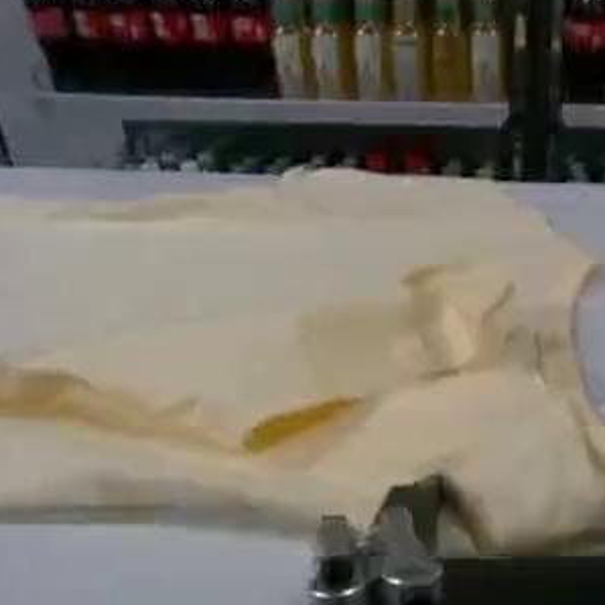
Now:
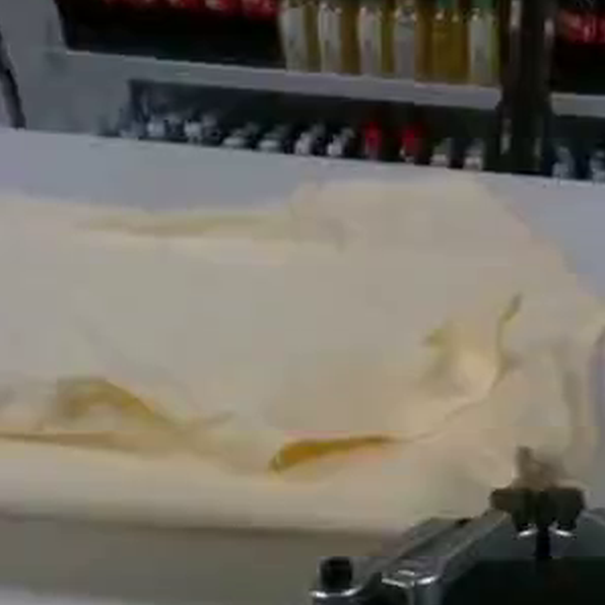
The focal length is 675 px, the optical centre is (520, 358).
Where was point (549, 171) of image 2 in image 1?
[562, 180]
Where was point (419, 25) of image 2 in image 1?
[420, 43]
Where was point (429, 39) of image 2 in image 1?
[430, 57]
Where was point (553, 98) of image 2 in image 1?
[563, 109]
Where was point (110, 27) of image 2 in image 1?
[99, 67]
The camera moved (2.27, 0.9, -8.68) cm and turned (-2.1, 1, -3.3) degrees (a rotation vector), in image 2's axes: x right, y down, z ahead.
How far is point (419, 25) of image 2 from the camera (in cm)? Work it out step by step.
Same point in image 1: (420, 43)
Lens distortion: small
Corrected for the turn = (420, 43) rotated by (2.1, -1, 3.3) degrees = (425, 6)
Disparity in y = 6 - 25 = -19 px
Pixels from centre = 6 - 358 = -352 px
Depth = (focal length * move down - pixels from centre * move ahead) / disparity = (675 * 0.9 - (-352) * (-8.68)) / (-19) = (607.5 - 3055.36) / (-19) = -2447.86 / (-19) = 128.8 cm
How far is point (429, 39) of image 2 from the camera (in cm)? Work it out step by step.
Same point in image 1: (430, 57)
Lens distortion: small
Corrected for the turn = (430, 57) rotated by (2.1, -1, 3.3) degrees = (435, 21)
Disparity in y = 21 - 39 = -18 px
Pixels from centre = 21 - 358 = -337 px
Depth = (focal length * move down - pixels from centre * move ahead) / disparity = (675 * 0.9 - (-337) * (-8.68)) / (-18) = (607.5 - 2925.16) / (-18) = -2317.66 / (-18) = 128.8 cm
